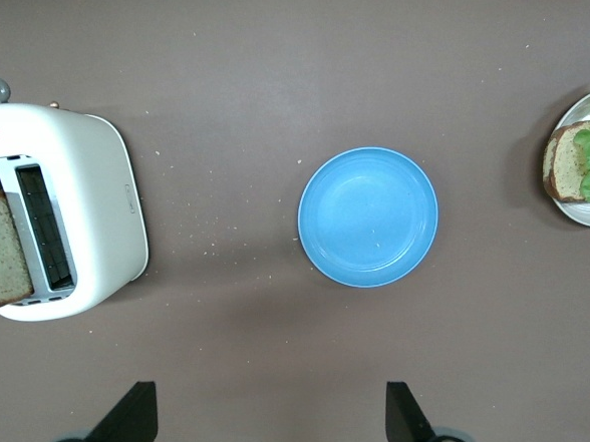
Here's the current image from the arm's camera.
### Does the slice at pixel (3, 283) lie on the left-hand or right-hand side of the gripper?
left

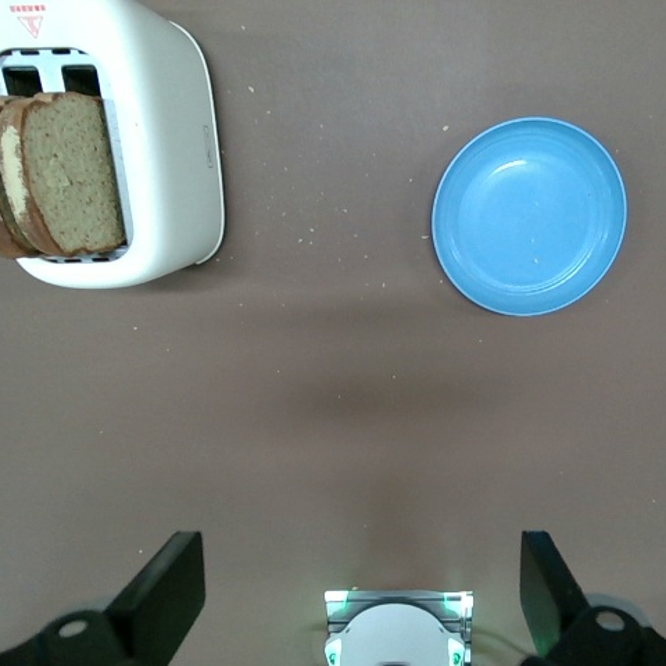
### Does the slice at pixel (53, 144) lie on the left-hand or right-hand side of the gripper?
left

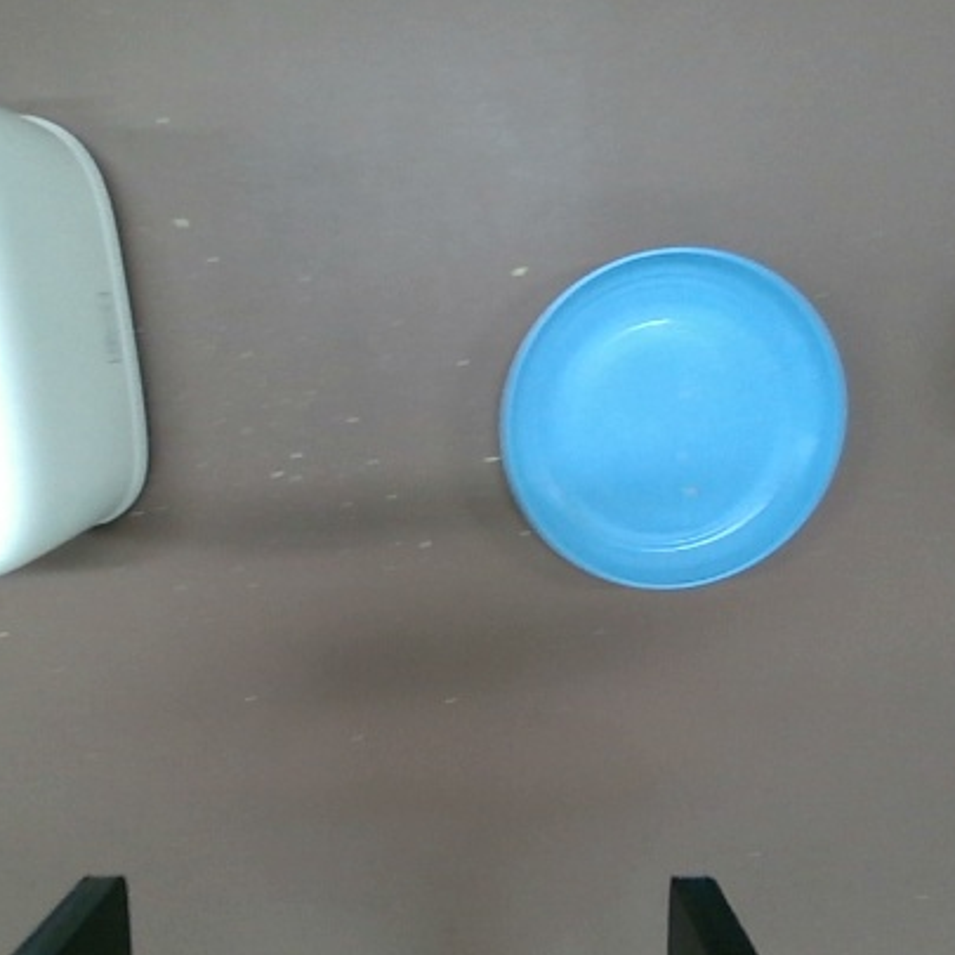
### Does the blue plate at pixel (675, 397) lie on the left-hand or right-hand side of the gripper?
right

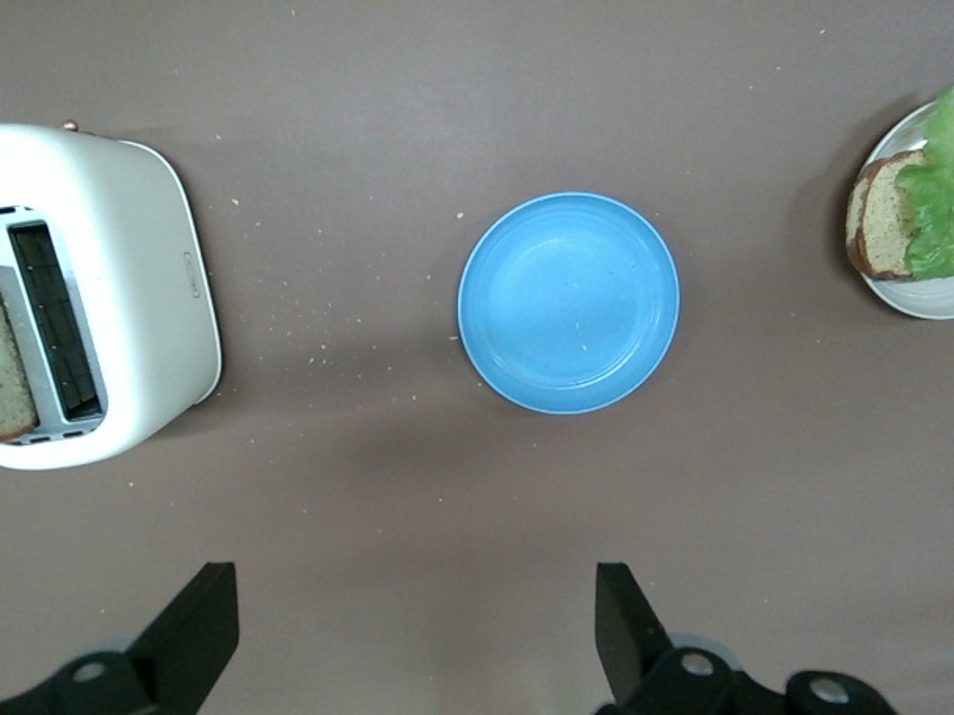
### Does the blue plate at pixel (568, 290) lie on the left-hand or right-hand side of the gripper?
right

